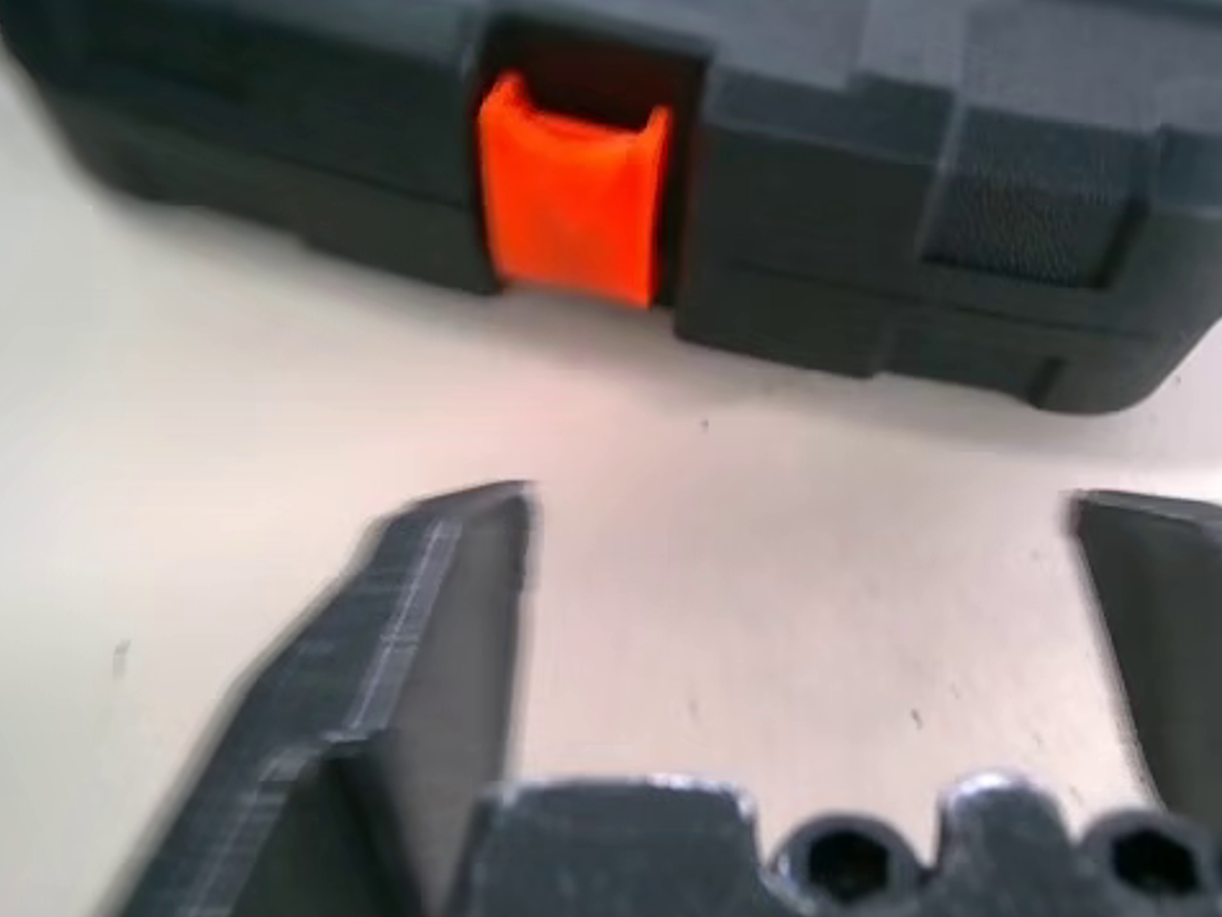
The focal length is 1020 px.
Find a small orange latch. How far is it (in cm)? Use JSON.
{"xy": [571, 186], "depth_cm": 16.3}
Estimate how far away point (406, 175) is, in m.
0.172
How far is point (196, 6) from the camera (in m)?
0.159
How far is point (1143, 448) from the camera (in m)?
0.203
